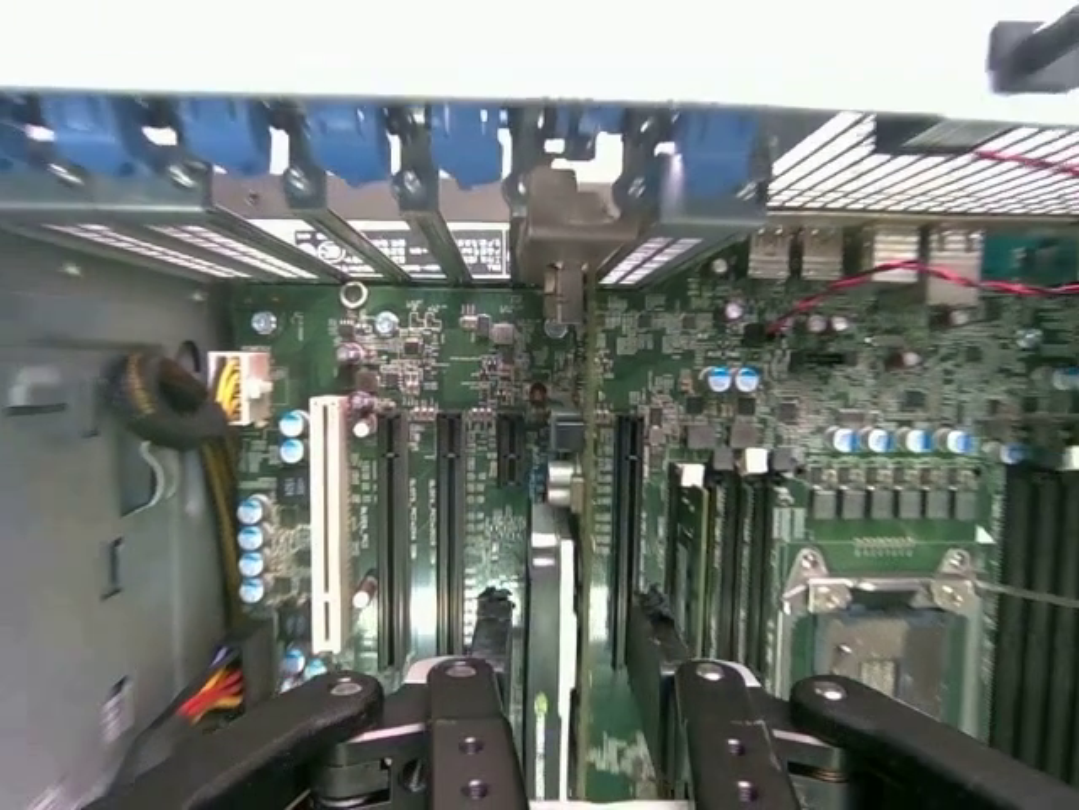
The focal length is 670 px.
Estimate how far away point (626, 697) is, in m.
0.24
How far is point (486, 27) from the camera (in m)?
0.08
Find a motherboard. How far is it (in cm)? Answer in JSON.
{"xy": [781, 446], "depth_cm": 23.6}
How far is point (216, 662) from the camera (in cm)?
20.8
